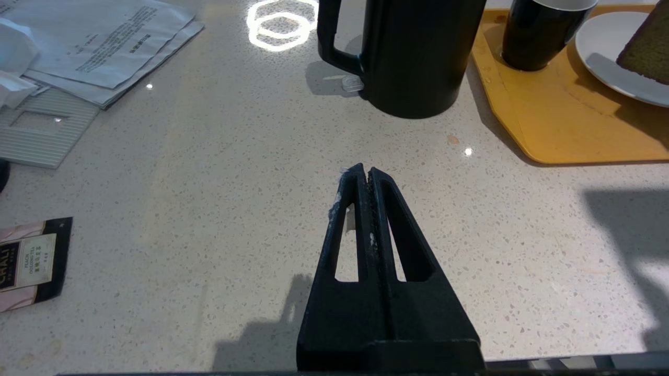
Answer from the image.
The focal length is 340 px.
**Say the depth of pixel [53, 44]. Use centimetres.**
49.8 centimetres

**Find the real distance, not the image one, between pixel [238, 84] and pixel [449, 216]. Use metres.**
0.322 metres

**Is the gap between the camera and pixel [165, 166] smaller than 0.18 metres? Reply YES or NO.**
NO

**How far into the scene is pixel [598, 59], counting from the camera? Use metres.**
0.462 metres

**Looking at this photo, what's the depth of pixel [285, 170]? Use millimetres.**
387 millimetres

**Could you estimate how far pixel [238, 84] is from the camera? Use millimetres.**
461 millimetres

